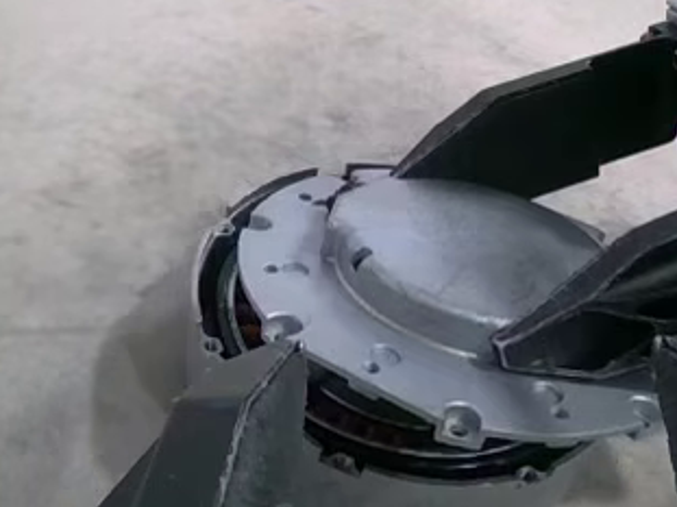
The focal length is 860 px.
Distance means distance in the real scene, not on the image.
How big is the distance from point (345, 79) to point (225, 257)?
127 mm

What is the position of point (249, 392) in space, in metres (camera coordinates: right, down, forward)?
(-0.008, 0.013, 0.082)

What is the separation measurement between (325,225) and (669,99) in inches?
3.18

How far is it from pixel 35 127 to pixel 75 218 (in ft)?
0.127

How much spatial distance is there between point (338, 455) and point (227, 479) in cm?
7.2

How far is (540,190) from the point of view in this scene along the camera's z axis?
18.4cm

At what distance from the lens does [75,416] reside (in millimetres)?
166

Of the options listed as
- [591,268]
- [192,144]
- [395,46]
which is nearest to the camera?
[591,268]

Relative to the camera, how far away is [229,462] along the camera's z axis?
0.072 metres

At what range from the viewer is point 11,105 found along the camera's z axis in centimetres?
23.7

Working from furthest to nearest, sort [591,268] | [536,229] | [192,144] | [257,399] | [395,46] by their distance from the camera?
1. [395,46]
2. [192,144]
3. [536,229]
4. [591,268]
5. [257,399]

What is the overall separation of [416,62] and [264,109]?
0.069m

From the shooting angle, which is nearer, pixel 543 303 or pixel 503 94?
pixel 543 303

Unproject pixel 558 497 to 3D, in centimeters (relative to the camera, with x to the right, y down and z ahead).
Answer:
(4.2, 4.7, 16.0)

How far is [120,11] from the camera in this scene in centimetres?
28.8

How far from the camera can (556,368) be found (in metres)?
0.133

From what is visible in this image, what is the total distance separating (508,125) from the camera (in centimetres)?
17.5

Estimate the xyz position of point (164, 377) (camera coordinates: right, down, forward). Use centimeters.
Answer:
(-3.5, 2.5, 17.6)

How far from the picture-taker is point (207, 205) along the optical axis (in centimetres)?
22.0

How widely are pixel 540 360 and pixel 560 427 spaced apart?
0.44 inches

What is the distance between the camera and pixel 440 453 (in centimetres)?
13.7

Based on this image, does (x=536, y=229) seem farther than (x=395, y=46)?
No

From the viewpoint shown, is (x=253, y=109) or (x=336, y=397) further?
(x=253, y=109)
